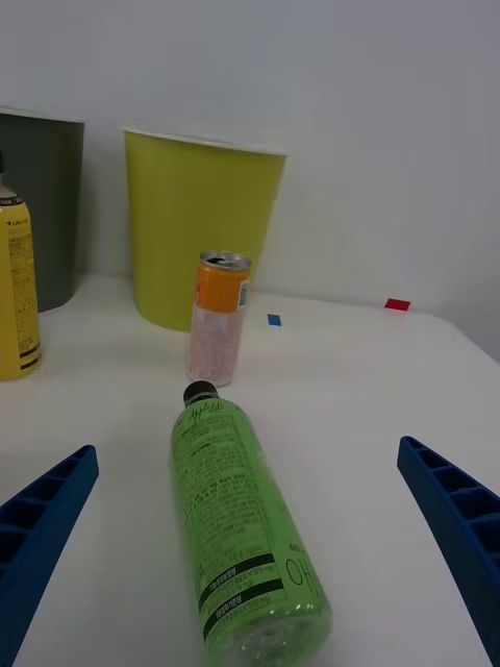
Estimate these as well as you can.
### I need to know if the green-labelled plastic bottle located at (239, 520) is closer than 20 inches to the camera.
yes

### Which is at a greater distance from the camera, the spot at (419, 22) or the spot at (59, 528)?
the spot at (419, 22)

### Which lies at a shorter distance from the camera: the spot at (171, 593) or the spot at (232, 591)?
the spot at (232, 591)

